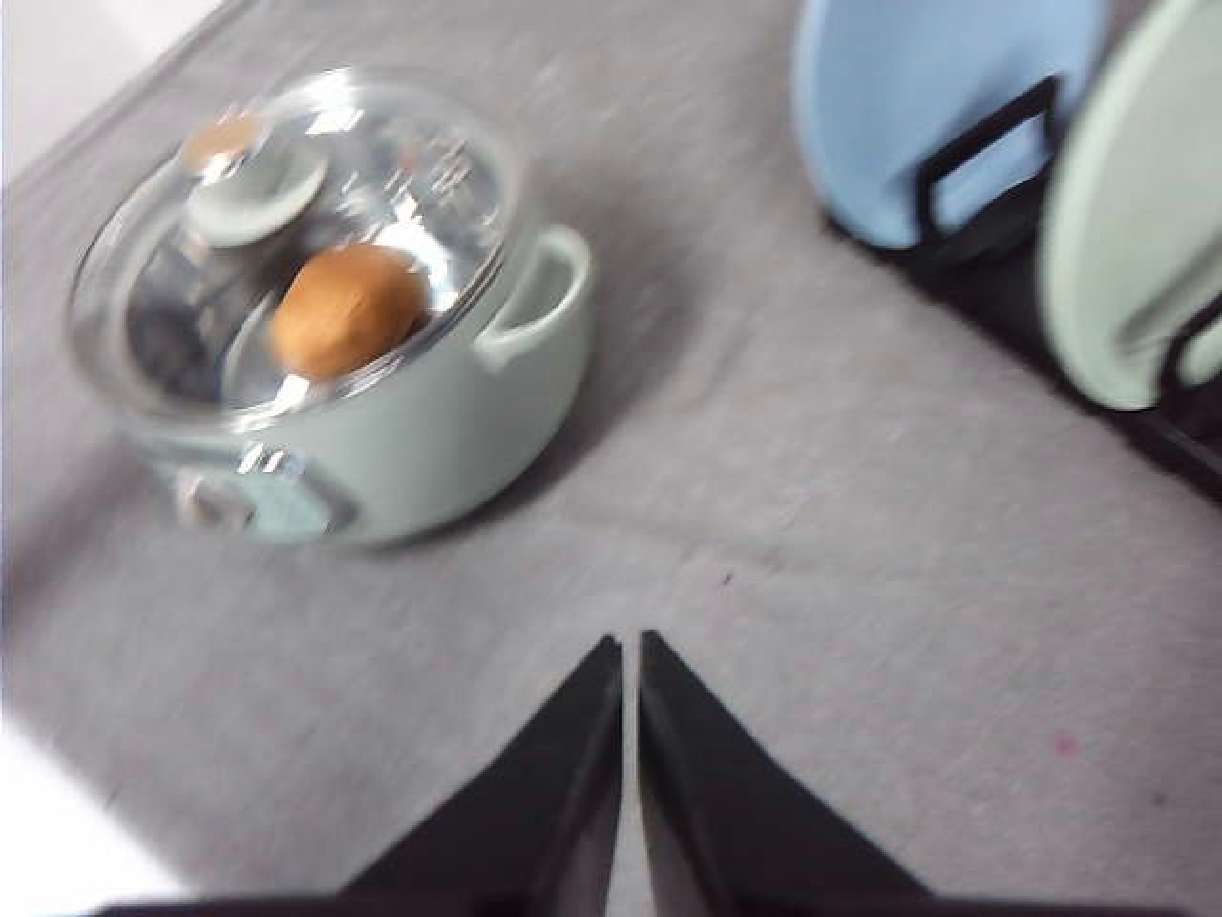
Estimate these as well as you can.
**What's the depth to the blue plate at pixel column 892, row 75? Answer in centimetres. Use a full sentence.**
The distance from the camera to the blue plate at pixel column 892, row 75 is 45.5 cm.

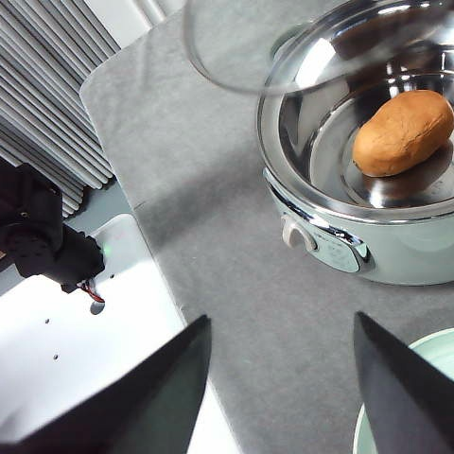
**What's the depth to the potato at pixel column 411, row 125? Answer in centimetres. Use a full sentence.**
The distance from the camera to the potato at pixel column 411, row 125 is 35.3 cm.

